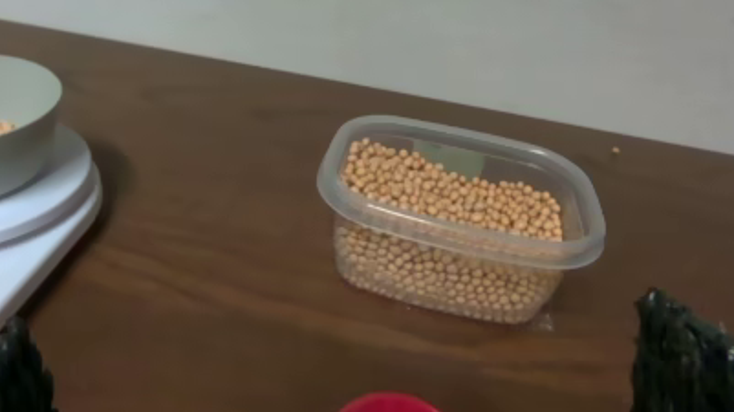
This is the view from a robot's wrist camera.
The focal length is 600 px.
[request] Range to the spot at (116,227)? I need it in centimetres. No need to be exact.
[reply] 37
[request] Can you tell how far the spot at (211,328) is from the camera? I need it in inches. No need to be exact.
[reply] 13
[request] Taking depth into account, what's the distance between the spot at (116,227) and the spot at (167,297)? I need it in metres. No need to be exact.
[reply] 0.07
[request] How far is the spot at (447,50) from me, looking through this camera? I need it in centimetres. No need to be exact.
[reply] 59
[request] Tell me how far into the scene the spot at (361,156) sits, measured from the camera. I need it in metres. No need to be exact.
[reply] 0.37
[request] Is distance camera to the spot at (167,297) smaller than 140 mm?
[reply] no
